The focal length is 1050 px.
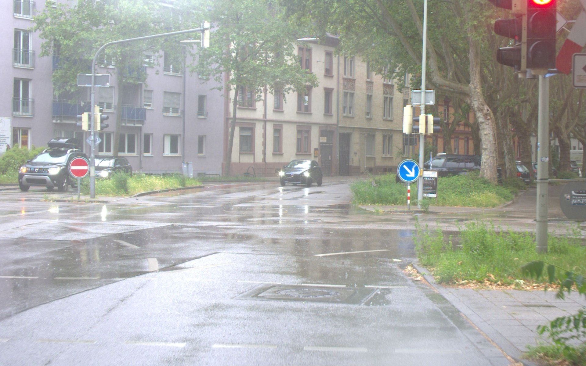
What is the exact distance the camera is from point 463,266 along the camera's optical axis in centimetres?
1227

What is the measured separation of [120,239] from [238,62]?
39.5 m

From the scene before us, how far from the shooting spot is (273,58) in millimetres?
69539

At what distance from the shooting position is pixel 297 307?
1021 centimetres

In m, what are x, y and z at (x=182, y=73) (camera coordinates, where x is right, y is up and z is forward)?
(-7.32, 7.11, 70.70)

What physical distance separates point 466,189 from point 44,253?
1498 cm

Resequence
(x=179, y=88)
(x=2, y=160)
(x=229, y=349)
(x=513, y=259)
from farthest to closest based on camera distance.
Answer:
(x=179, y=88) → (x=2, y=160) → (x=513, y=259) → (x=229, y=349)

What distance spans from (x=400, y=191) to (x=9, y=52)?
3035 centimetres

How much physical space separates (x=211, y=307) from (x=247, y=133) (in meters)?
67.2

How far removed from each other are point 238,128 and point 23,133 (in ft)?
67.7

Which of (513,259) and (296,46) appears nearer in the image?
(513,259)

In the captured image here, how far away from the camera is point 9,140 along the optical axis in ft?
190

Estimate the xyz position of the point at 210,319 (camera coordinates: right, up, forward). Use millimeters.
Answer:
(-722, -1251, 9389)

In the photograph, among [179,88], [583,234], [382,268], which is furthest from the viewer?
[179,88]

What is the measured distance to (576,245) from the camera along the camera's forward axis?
555 inches

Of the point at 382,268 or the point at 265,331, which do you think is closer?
the point at 265,331

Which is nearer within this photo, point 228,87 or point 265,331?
point 265,331

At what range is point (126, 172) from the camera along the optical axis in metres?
38.2

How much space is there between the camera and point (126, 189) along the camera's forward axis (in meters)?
38.3

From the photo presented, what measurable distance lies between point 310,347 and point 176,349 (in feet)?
3.47

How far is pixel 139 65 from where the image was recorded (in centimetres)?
5519

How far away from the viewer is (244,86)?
76444mm

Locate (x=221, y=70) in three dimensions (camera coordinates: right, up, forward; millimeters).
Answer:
(-4524, 6984, 67671)
